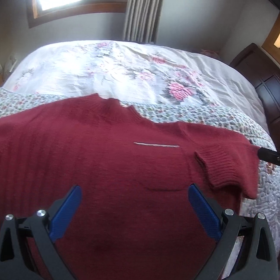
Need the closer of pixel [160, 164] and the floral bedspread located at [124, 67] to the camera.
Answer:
pixel [160, 164]
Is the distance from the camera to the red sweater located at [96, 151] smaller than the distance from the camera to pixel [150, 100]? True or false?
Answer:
true
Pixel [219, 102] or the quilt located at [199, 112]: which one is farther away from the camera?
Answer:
pixel [219, 102]
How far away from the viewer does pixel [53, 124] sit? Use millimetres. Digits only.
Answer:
219
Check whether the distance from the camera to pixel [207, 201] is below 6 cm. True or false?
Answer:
false
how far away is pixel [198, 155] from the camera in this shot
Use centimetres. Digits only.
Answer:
19.8
